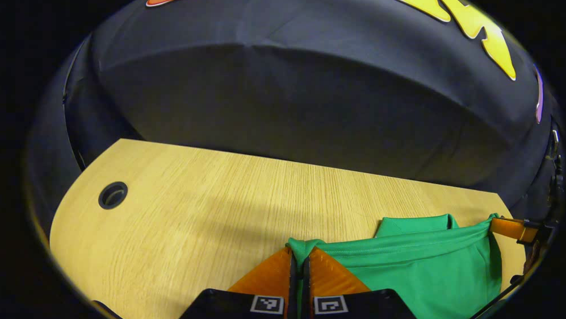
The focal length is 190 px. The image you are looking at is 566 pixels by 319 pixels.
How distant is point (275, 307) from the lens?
5.3 centimetres

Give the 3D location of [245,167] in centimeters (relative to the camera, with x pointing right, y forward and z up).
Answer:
(-5.3, 25.4, -1.2)

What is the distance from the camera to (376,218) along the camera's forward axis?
19.0 cm

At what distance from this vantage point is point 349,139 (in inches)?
9.57

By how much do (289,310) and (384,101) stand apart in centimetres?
25.2

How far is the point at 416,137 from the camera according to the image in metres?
0.22

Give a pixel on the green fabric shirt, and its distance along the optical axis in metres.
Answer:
(425, 277), 0.108 metres

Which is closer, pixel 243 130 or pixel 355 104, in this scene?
pixel 355 104

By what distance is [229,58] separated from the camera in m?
0.18

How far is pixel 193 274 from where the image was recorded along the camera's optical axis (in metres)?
0.11

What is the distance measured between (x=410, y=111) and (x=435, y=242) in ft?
0.67

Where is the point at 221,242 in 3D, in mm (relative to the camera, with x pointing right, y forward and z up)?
(-60, 146, -85)

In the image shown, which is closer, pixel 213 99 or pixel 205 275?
pixel 205 275

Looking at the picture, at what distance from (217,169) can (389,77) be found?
0.26 m

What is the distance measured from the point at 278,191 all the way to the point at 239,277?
0.411 feet

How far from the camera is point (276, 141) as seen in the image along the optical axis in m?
0.26

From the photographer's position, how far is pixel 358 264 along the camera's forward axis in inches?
5.32

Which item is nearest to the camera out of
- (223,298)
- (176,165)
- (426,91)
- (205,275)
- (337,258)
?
(223,298)
